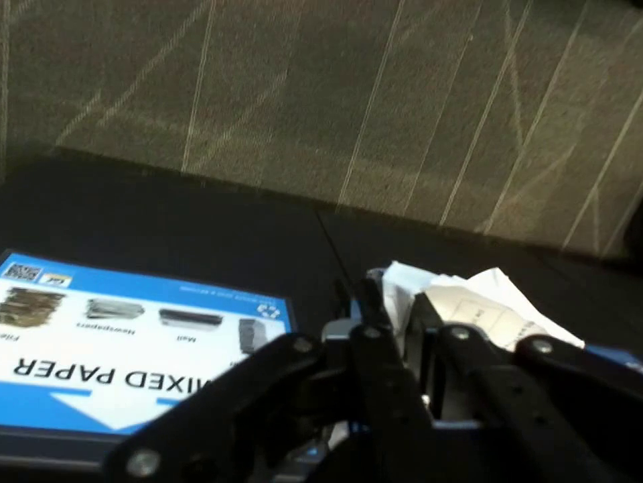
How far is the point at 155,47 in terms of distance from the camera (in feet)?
2.616

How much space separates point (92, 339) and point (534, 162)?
2.963 ft

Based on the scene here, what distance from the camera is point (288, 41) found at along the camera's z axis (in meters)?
0.831

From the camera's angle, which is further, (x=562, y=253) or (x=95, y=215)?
(x=562, y=253)

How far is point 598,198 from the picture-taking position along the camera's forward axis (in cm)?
107.4

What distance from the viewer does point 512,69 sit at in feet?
3.023

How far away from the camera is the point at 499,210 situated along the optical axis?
103.9 cm

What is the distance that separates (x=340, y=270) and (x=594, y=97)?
0.671 meters

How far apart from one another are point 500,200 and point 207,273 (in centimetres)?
70.4

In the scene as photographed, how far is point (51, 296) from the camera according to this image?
0.422 metres

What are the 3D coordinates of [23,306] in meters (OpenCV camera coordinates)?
(-0.249, 0.055, 0.400)

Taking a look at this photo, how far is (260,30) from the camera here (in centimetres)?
81.5

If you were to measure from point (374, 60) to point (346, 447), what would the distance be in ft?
2.822

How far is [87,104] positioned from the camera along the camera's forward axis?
0.814 metres

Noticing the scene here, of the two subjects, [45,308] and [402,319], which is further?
[45,308]

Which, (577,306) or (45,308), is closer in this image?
(45,308)

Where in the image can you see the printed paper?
[497, 296]

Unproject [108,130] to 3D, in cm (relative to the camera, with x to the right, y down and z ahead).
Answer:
(-36.9, -19.2, 83.7)
